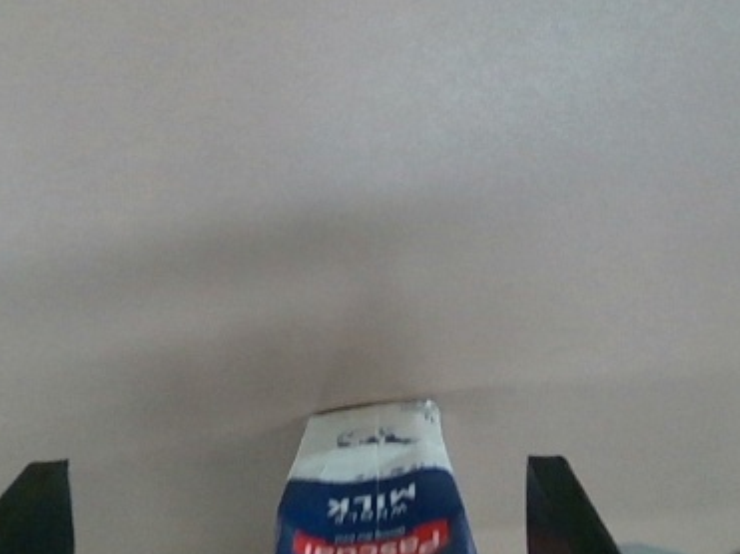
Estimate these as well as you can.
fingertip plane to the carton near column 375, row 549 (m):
0.094
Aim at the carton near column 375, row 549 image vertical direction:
down
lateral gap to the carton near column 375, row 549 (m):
right 0.021
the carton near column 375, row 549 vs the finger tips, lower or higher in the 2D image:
lower
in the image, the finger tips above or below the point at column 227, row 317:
below
